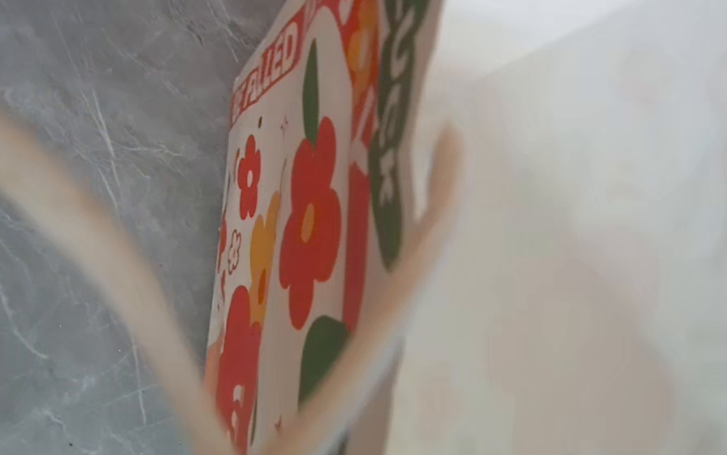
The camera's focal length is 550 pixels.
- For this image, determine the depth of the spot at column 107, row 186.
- Its depth is about 32.1 centimetres.
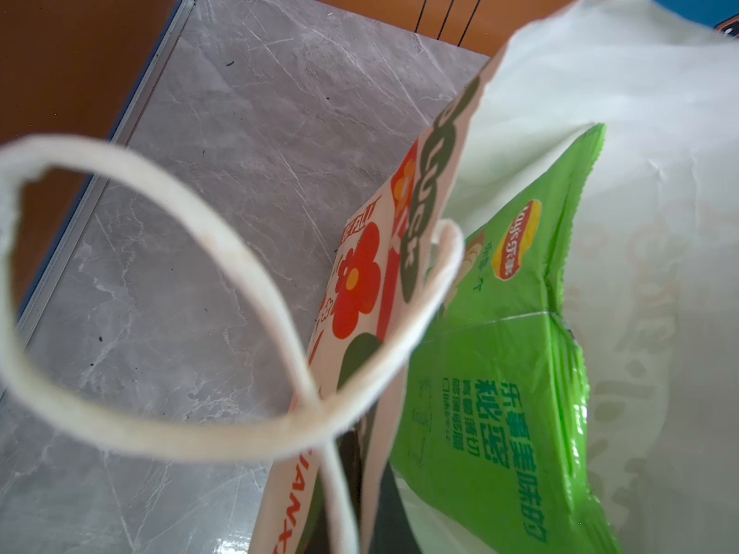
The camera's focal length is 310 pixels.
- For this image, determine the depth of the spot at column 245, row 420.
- Its depth is about 28.6 centimetres.
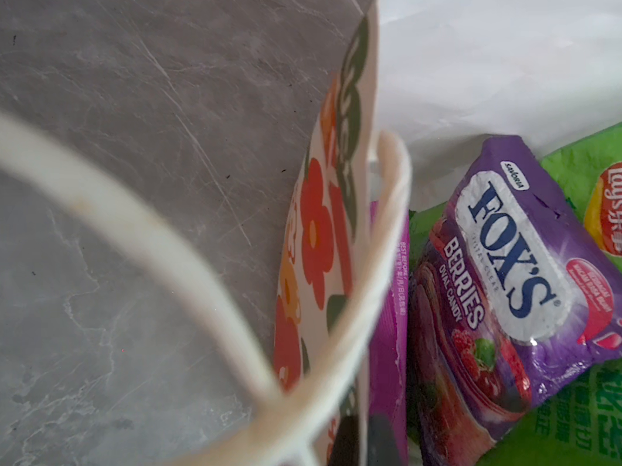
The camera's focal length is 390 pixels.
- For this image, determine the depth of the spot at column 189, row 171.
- Its depth is about 33.5 centimetres.
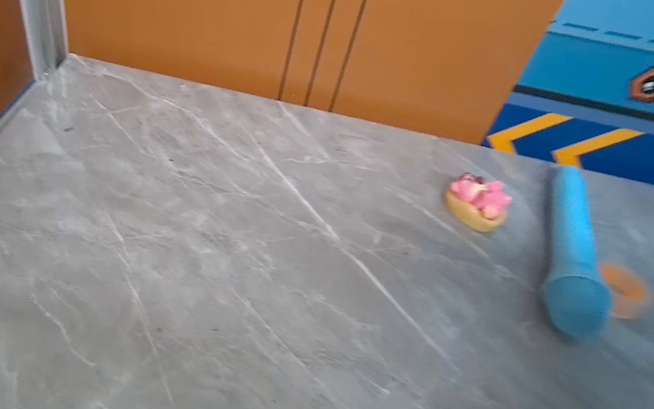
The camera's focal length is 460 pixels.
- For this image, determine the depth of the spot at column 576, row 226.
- Its depth is about 55.3 centimetres.
